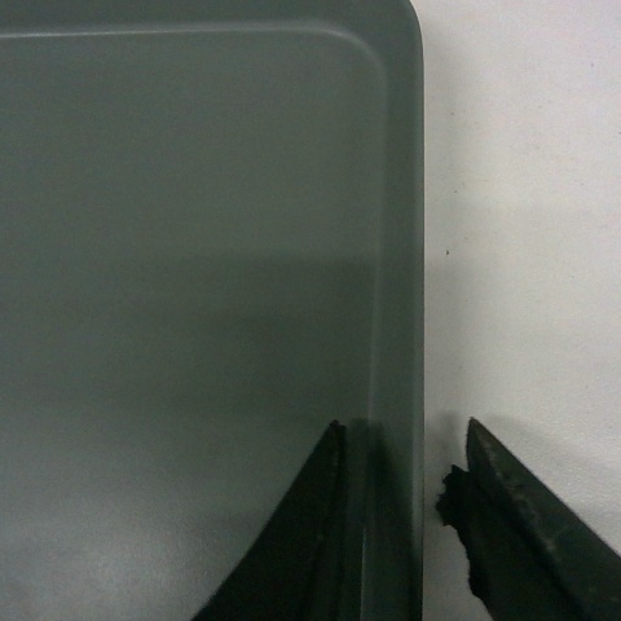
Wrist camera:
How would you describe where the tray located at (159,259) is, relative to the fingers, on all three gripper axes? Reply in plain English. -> 2 inches to the left, 1 inch up and 1 inch forward from the fingertips.
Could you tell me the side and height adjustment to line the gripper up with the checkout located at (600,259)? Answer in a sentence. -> 2 inches to the right and 1 inch up should do it.
